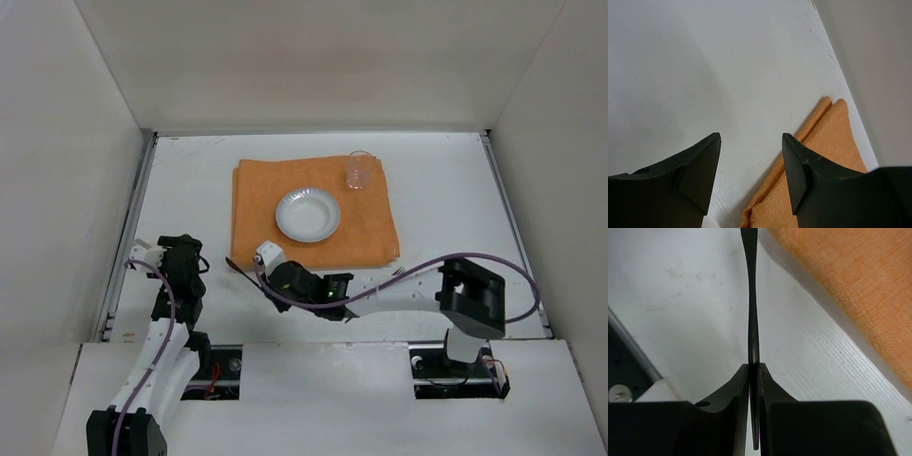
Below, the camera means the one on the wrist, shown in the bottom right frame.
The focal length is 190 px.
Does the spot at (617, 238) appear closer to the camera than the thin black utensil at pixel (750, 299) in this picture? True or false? false
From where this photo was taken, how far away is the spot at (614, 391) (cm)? In this image, the depth of the spot at (614, 391) is roughly 21.9 centimeters.
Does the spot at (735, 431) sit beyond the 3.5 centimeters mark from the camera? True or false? true
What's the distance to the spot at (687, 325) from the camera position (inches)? The camera is separated from the spot at (687, 325) by 8.5 inches.
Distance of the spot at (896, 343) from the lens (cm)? The depth of the spot at (896, 343) is 16.8 centimeters.
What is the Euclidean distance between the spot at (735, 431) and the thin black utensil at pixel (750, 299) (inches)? distance from the spot at (735, 431) to the thin black utensil at pixel (750, 299) is roughly 3.9 inches
